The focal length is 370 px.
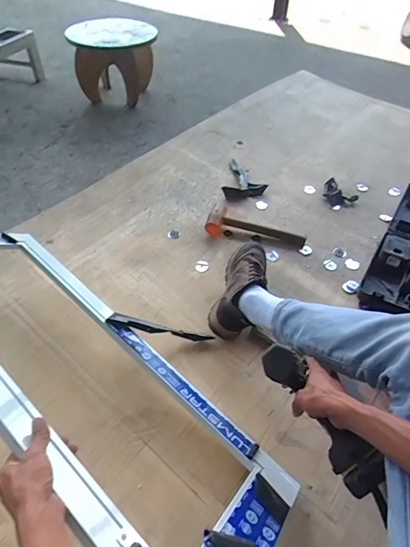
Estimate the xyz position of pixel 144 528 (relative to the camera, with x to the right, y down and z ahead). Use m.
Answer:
(-0.098, 0.409, 0.586)

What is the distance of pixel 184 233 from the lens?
1.055 metres

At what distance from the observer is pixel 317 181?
131.2cm

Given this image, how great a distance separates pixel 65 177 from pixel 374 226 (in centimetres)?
100.3

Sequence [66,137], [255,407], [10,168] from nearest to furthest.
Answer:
1. [255,407]
2. [10,168]
3. [66,137]

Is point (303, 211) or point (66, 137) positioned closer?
point (303, 211)

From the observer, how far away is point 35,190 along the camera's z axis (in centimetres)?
118.0

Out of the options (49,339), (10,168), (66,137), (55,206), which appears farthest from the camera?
(66,137)

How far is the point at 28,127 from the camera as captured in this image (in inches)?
57.51

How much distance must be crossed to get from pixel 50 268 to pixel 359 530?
0.770 m

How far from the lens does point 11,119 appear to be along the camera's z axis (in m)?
1.501

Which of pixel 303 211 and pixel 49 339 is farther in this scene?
pixel 303 211

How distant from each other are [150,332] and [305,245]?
51.0cm

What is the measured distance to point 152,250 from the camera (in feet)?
3.304

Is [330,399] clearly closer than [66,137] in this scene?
Yes

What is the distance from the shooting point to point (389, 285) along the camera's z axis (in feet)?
3.027

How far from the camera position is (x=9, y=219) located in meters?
1.068

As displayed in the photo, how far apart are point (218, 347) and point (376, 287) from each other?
0.420 metres

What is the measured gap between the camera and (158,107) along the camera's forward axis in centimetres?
159.3

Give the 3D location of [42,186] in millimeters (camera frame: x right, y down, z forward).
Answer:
(-531, -286, 1198)

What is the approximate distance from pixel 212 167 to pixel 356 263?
58.5 centimetres

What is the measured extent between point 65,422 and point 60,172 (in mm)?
874

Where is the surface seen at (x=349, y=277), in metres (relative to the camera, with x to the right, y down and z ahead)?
(0.373, 0.011, 0.947)
